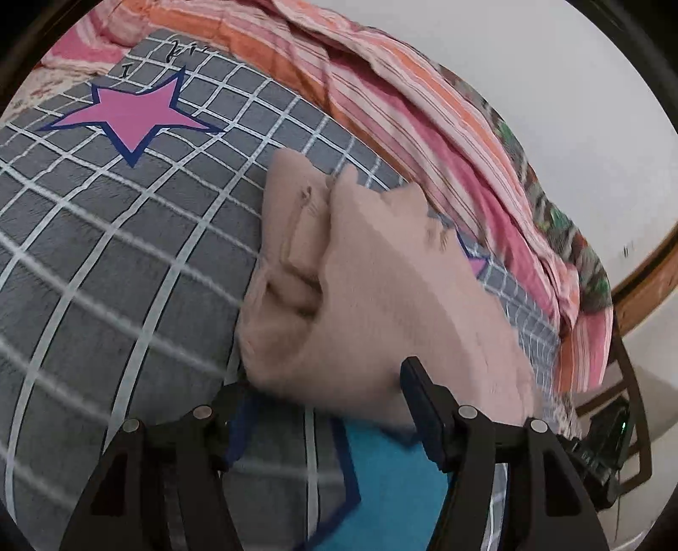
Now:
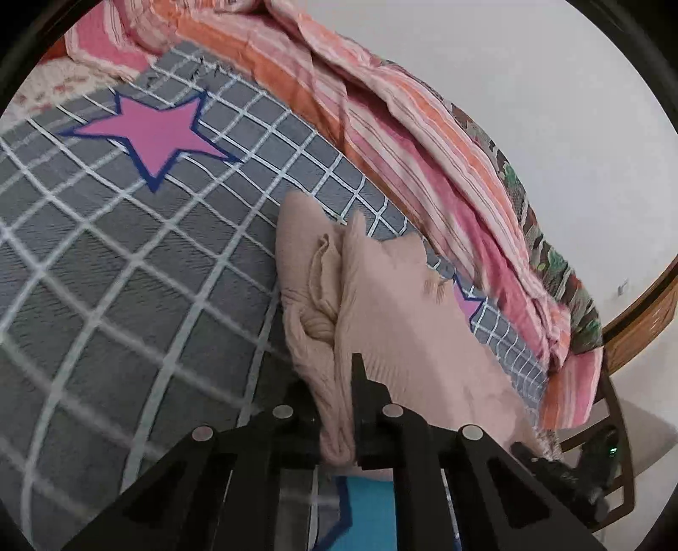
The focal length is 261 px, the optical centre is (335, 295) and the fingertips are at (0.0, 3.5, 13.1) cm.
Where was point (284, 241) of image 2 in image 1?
[269, 198]
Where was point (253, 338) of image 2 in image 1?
[237, 300]
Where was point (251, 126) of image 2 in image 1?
[232, 97]
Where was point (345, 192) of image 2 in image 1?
[335, 152]
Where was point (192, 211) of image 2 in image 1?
[172, 179]
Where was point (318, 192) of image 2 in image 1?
[306, 154]
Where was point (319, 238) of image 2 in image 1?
[301, 191]
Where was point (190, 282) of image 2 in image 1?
[168, 247]
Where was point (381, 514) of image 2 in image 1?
[393, 486]
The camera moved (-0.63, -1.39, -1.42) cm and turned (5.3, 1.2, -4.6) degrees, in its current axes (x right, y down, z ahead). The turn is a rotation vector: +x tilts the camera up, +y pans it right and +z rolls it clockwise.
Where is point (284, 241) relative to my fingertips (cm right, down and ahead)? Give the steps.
In image 1: (269, 198)
Lens distortion: too large to triangulate
Estimated depth ≈ 17.4 cm
Right of the camera = (x − centre x) × depth / focal length = (284 − 335) × 17.4 / 261 = -3.4 cm
Down from the camera = (y − centre y) × depth / focal length = (241 − 295) × 17.4 / 261 = -3.6 cm
Offset = (right, down, depth) − fingertips = (-3.4, -3.6, 17.4) − (0.0, 3.5, 13.1) = (-3.4, -7.1, 4.3) cm
Between the fingers? no
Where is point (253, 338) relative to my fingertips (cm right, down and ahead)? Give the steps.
In image 1: (237, 300)
Lens distortion: small
Without the rotation = (237, 300) rotated by (-5.3, -1.2, 4.6) degrees = (229, 316)
Shift in x = 229 − 253 = -24 px
Pixels from centre = 229 − 335 = -106 px
Depth = (focal length × move right − pixels from centre × move ahead) / shift = (261 × (-0.63) − (-106) × (-1.42)) / (-24) = (-164.43 − 150.52) / (-24) = -314.95 / (-24) = 13.1 cm
Right of the camera ≈ -4.3 cm
Down from the camera ≈ 2.2 cm
Offset = (right, down, depth) − fingertips = (-4.3, 2.2, 13.1) − (0.0, 3.5, 13.1) = (-4.3, -1.3, 0.0) cm
Between the fingers? maybe
